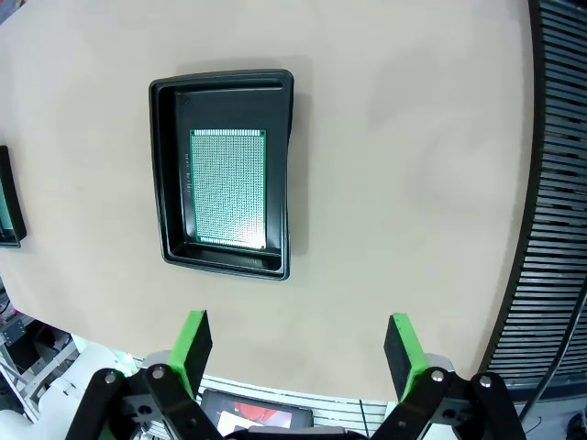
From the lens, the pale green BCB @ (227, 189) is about 32.0 centimeters away.
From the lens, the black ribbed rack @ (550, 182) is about 22.0 centimeters away.
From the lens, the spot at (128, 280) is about 40.4 centimeters away.
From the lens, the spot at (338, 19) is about 23.9 centimeters away.
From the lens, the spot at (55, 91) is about 33.0 centimeters away.
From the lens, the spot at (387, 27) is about 23.2 centimeters away.
